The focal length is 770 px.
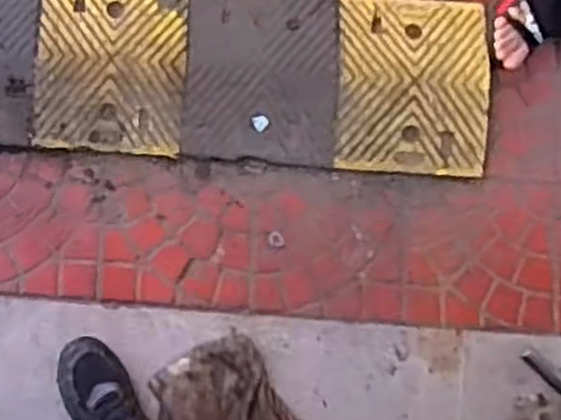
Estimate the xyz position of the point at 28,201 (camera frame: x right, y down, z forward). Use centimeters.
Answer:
(-40.9, -1.3, 120.1)

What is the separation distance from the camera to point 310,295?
51.33 inches

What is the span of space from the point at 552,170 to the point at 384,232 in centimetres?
29.4

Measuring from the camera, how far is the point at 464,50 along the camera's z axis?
1.37 metres

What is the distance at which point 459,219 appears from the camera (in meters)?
1.35

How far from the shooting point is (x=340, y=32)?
1325mm

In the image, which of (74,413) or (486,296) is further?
(486,296)

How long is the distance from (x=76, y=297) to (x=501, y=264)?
68.5cm

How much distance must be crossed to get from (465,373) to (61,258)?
2.210 feet

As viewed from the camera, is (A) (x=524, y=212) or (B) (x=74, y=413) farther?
(A) (x=524, y=212)

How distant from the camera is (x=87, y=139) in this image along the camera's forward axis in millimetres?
1222

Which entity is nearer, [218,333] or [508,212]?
[218,333]

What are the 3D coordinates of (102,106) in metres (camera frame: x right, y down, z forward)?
(-0.289, -0.168, 1.221)

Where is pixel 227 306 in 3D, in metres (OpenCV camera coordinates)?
(-0.091, 0.155, 1.262)

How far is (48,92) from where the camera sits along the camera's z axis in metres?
1.20

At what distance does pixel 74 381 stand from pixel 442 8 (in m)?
0.86

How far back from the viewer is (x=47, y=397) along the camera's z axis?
3.890 ft

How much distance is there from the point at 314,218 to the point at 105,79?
411mm

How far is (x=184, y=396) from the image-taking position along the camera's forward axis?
1.24 metres

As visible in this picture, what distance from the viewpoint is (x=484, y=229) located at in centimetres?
136.6

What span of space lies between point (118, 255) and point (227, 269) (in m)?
0.18
